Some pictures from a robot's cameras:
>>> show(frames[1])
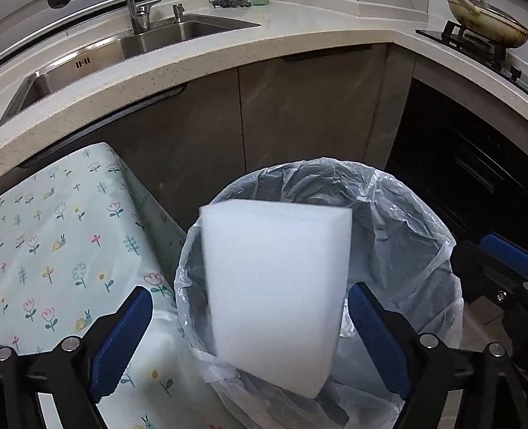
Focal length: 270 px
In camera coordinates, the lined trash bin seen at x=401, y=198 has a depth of 252 millimetres.
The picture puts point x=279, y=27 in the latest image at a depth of 466 millimetres.
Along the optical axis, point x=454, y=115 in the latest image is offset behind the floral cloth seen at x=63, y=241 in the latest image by 356 millimetres.
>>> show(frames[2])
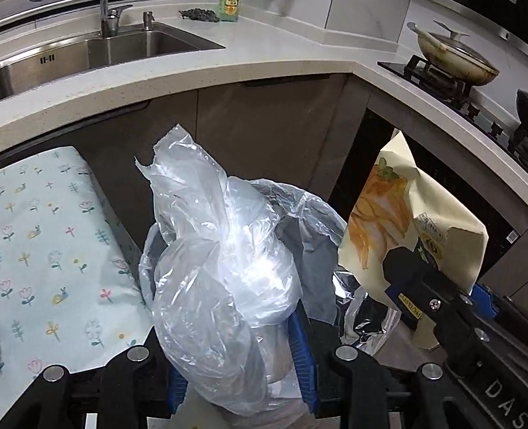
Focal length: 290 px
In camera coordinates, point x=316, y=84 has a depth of 735 millimetres.
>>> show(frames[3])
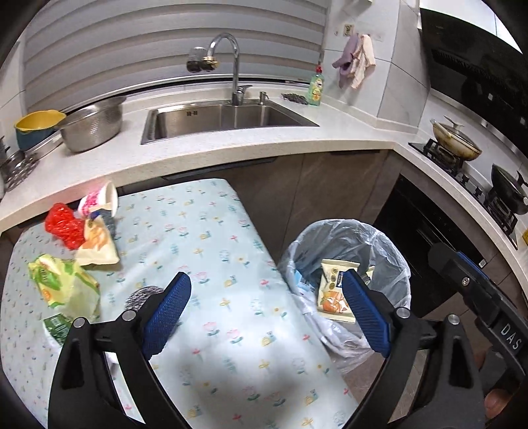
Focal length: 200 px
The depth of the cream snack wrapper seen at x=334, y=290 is 410 millimetres.
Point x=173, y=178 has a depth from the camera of 427 millimetres.
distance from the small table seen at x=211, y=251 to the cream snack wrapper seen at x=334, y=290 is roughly 280 millimetres
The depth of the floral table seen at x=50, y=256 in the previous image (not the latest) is 241 millimetres.
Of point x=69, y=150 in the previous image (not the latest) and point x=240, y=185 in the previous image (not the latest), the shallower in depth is point x=240, y=185 in the previous image (not the latest).
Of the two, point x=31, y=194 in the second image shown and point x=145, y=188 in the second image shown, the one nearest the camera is point x=31, y=194 in the second image shown.
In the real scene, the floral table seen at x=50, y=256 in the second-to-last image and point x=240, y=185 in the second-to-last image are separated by 250 millimetres, point to point.
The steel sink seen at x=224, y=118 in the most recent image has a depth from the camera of 843 millimetres.
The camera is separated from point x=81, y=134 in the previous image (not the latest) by 402 millimetres.
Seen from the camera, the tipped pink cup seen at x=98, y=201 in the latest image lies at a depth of 304 millimetres.
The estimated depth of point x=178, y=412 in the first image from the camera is 132 millimetres.
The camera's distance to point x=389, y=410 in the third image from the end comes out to 132 millimetres.
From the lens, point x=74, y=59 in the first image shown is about 554 millimetres away.
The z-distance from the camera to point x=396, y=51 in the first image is 608 millimetres.
